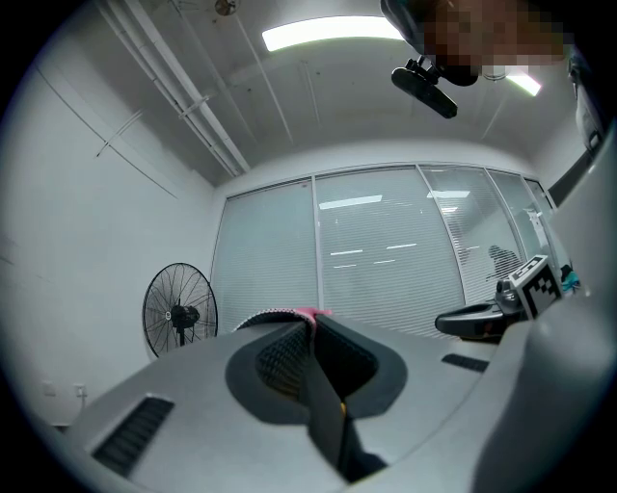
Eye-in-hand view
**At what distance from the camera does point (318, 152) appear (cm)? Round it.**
146 centimetres

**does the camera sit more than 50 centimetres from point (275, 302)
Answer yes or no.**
yes

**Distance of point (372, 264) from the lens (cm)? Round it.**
97 centimetres

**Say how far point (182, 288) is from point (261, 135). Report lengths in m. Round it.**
2.27 metres

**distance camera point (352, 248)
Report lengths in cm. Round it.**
104 centimetres

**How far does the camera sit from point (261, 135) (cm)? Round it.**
184 centimetres

